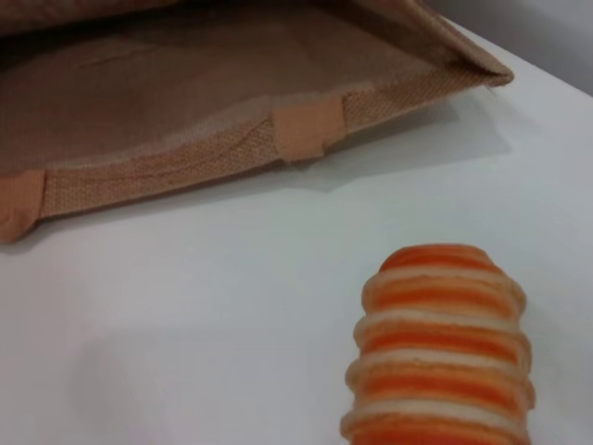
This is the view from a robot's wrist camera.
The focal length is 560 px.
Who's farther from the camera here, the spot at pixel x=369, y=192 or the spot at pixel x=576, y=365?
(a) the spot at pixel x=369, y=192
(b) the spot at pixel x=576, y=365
a
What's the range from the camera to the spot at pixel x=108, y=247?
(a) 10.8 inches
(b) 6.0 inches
a
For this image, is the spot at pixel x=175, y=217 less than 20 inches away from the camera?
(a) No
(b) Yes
b
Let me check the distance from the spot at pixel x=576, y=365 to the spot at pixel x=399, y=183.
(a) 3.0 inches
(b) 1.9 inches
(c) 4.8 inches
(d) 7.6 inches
c
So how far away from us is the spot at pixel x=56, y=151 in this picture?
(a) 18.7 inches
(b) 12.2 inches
b
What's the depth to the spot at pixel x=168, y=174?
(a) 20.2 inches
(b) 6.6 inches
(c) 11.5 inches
c
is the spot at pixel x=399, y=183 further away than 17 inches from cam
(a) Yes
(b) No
b
